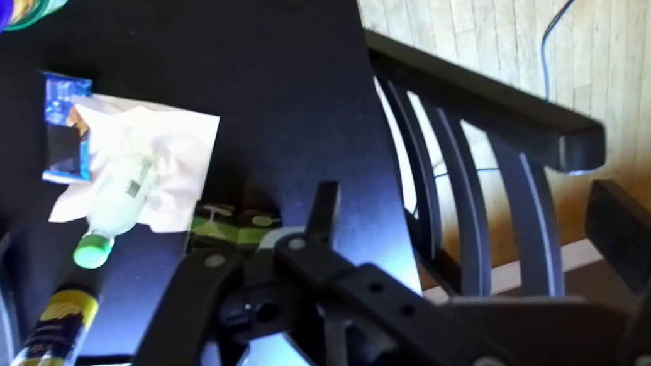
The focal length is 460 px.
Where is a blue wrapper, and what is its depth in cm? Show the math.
Position in the image: (67, 129)
Opposite edges: (47, 127), (88, 128)
Span in pixels = √((88 - 47)² + (128 - 127)²) = 41 px
Physical span ≈ 4.3 cm
Depth = focal length · physical span / span in pixels = 460 · 4.3 / 41 = 48.2 cm
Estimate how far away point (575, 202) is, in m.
1.772
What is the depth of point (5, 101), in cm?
49.3
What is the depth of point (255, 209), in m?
0.613
